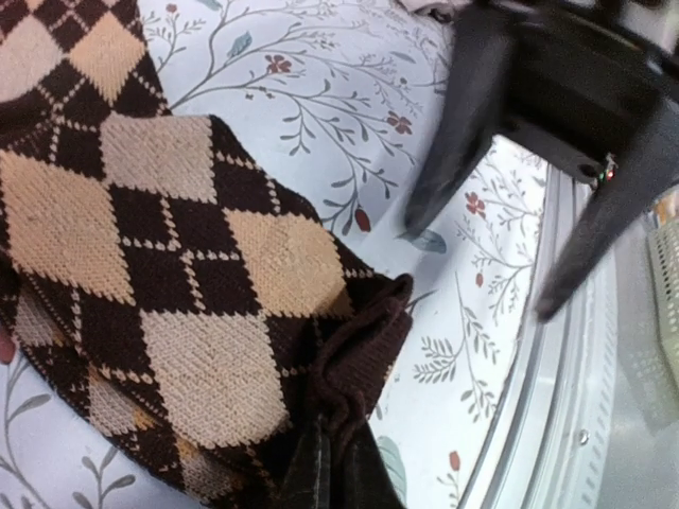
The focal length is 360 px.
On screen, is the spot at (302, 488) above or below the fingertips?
below

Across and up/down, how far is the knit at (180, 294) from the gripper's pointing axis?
left 4.1cm; up 3.9cm

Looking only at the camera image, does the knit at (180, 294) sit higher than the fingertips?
yes

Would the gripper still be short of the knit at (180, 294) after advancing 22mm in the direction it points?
no

